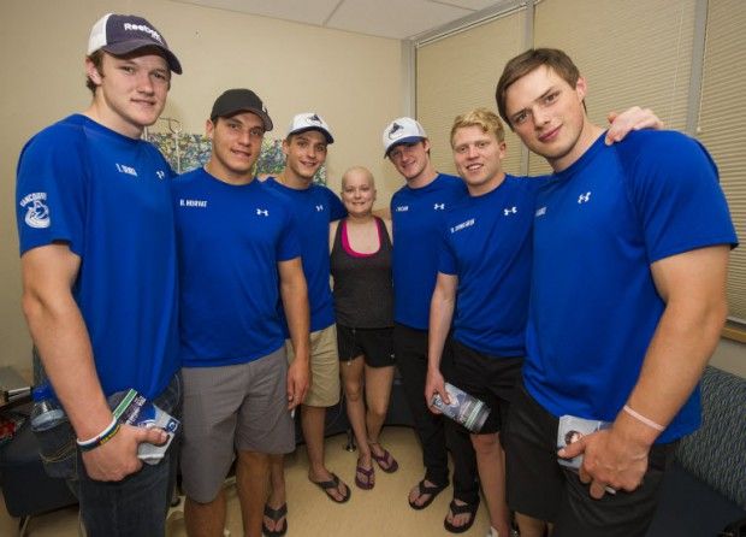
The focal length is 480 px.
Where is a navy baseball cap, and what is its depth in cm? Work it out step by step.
Pixel: (129, 37)
Opposite edges: (92, 28), (181, 64)
Apparent span = sqrt((181 - 92)^2 + (64 - 28)^2) = 96 px
Physical span: about 24.6 cm
Distance = focal length * physical span / apparent span = 480 * 24.6 / 96 = 123.0 cm
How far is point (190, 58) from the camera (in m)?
2.667
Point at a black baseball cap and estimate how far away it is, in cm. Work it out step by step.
Pixel: (240, 105)
Opposite edges: (215, 101), (266, 110)
Apparent span = sqrt((266 - 215)^2 + (110 - 101)^2) = 52 px
Physical span: about 17.3 cm
Distance = focal length * physical span / apparent span = 480 * 17.3 / 52 = 159.7 cm
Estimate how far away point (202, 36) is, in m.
2.681
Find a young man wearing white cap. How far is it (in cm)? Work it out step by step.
Pixel: (419, 291)
Opposite edges: (422, 129), (426, 505)
Apparent span = sqrt((426 - 422)^2 + (505 - 129)^2) = 376 px
Physical span: about 163.3 cm
Distance = focal length * physical span / apparent span = 480 * 163.3 / 376 = 208.5 cm
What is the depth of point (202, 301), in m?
1.598
